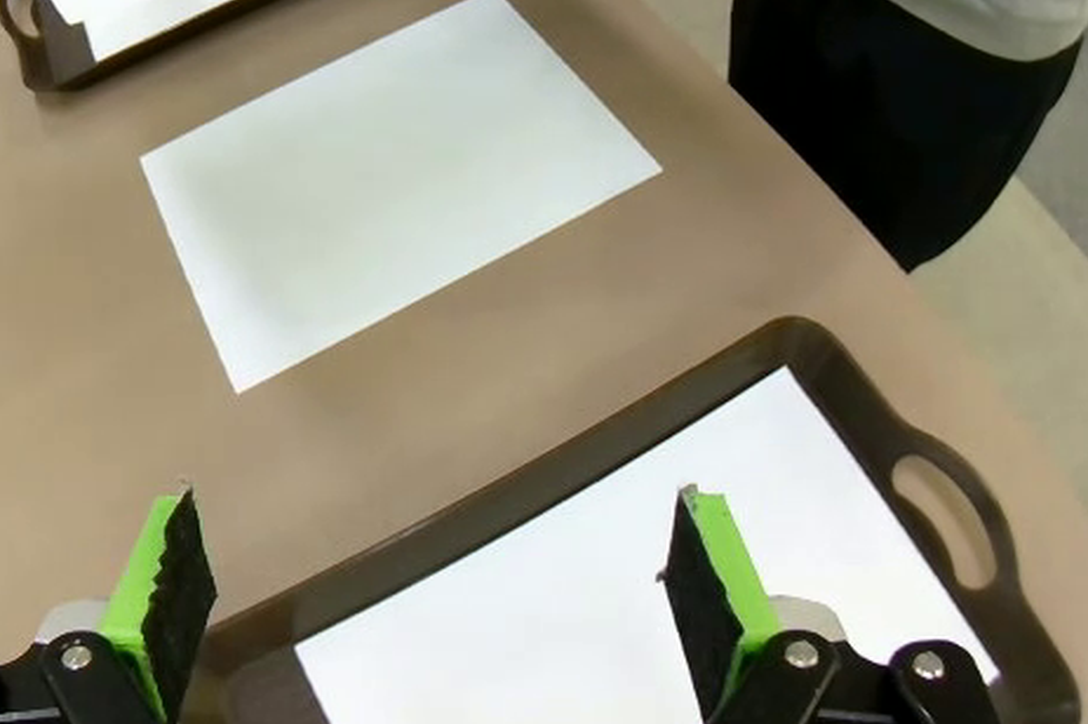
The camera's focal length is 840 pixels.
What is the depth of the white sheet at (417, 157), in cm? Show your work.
True size: about 29.4 cm
Edge pixels: (186, 277), (575, 76)
Size in pixels = sqrt((575 - 186)^2 + (277 - 76)^2) = 438 px
Distance = focal length * true size / size in pixels = 840 * 29.4 / 438 = 56.4 cm
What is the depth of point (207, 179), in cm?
56.1
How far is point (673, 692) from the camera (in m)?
0.357
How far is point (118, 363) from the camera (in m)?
0.494
